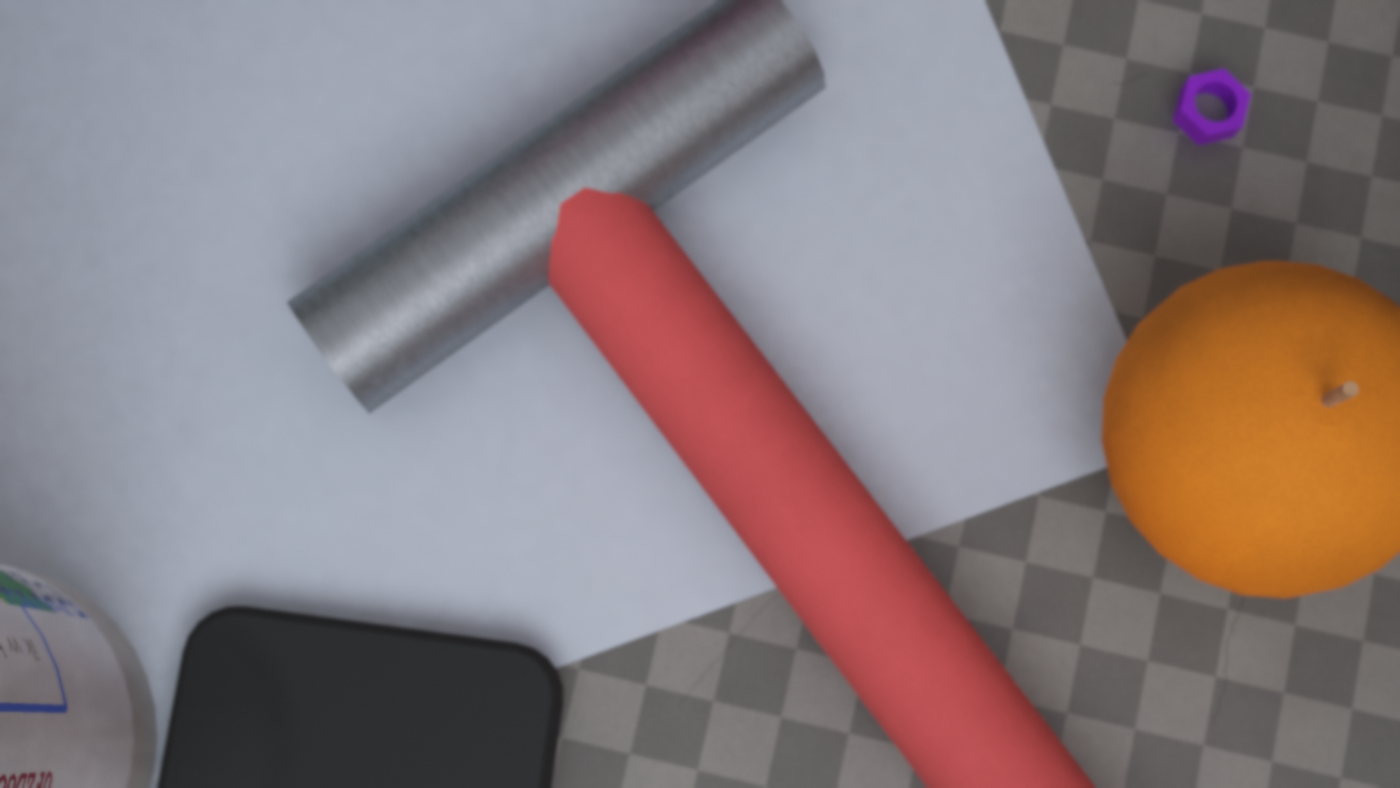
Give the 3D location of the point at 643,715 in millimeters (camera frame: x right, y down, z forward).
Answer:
(-11, 62, 338)

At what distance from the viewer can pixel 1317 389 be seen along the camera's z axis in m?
0.29

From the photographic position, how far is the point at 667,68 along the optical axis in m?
0.34

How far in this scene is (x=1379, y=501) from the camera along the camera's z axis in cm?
29.4

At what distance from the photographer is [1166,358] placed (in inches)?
12.01

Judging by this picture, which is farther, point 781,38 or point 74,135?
point 74,135

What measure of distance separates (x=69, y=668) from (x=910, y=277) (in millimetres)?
174

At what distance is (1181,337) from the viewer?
305mm

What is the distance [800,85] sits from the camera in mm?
341

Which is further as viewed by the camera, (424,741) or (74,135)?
(74,135)

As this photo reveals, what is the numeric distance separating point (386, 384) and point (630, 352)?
4.6cm

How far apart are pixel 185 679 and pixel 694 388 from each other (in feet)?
0.36

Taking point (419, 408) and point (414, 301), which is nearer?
point (414, 301)

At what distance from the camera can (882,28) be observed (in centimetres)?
36.4

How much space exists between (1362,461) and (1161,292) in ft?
0.24

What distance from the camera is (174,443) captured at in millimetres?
347

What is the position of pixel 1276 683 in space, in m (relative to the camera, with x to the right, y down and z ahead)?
(0.112, 0.056, 0.340)

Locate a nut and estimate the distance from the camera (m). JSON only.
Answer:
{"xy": [1220, 89], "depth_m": 0.358}
